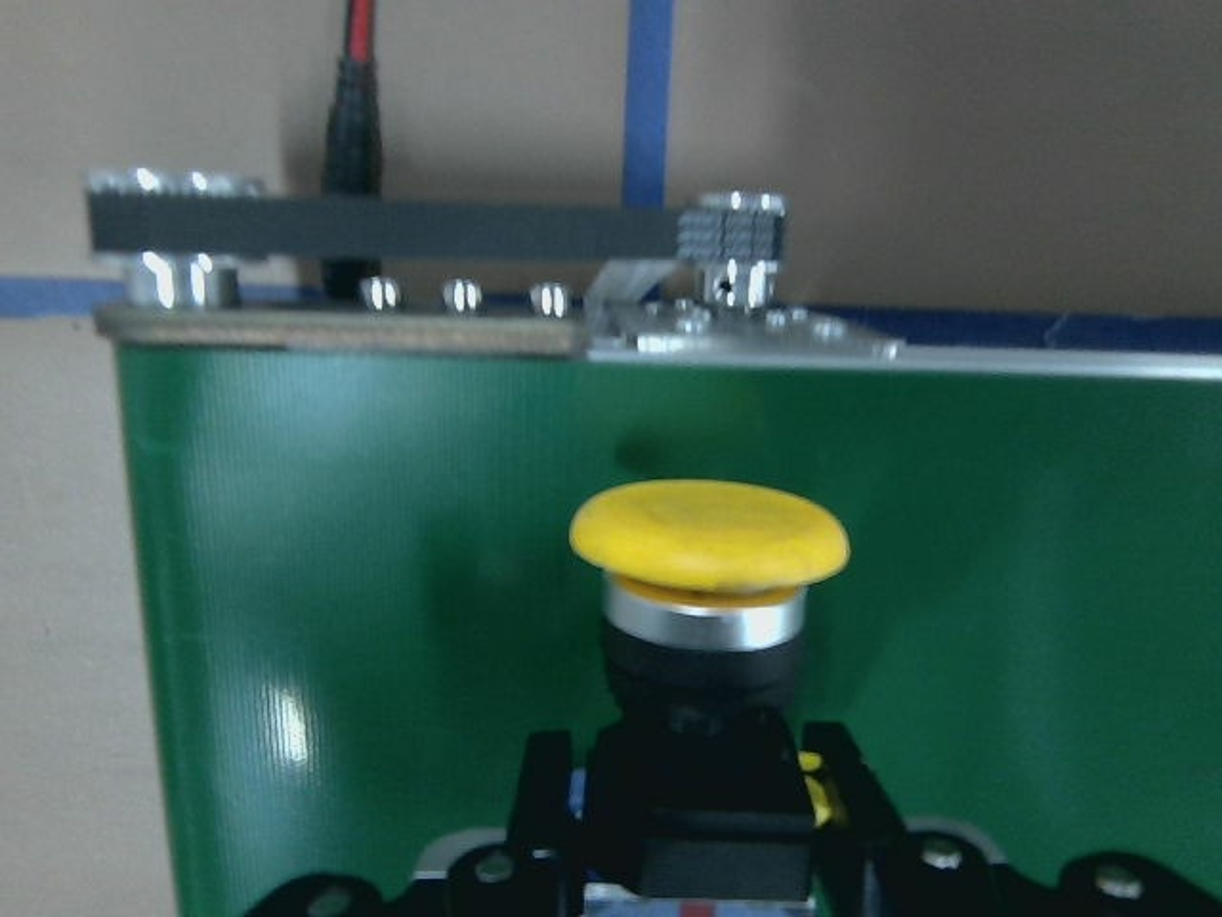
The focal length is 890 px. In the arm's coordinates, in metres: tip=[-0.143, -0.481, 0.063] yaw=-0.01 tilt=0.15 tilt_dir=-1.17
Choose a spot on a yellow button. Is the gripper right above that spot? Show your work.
Yellow button: at (701, 535)
Spot straight below the gripper: (678, 750)
Offset right in the picture ≈ 0.001 m
Offset up in the picture ≈ 0.051 m
Picture right, in the arm's axes = (cos(yaw), sin(yaw)) = (cos(-0.01), sin(-0.01)) = (1.000, -0.010)
Picture up, in the arm's axes = (-sin(yaw), cos(yaw)) = (0.010, 1.000)
Move = offset right × picture right + offset up × picture up = 0.001 × (1.000, -0.010) + 0.051 × (0.010, 1.000) = (0.002, 0.051) m
Target = tip + move = (-0.143, -0.481) + (0.002, 0.051) = (-0.141, -0.430) m
Distance to move = √(0.002² + 0.051²) = 0.051 m
Lined up (within 0.02 m)? 0.051 ≥ 0.02, so no
